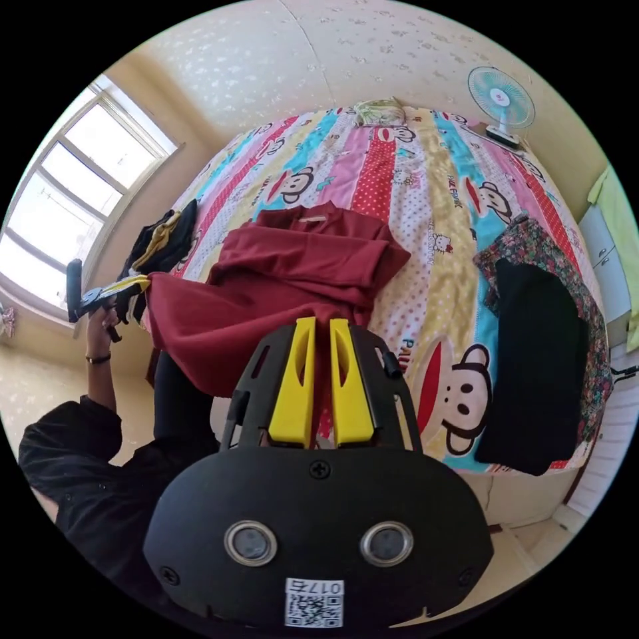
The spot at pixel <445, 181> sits 379 mm from the camera.
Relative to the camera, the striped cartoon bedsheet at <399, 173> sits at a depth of 431 mm.
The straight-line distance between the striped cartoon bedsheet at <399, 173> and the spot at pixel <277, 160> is 564 mm.
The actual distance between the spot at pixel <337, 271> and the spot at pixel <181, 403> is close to 587 mm.
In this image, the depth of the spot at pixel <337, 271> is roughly 365 mm.
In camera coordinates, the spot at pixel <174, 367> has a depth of 493 mm.
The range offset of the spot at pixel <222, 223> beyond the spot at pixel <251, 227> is 145 mm.
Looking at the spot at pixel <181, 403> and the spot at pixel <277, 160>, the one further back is the spot at pixel <277, 160>.
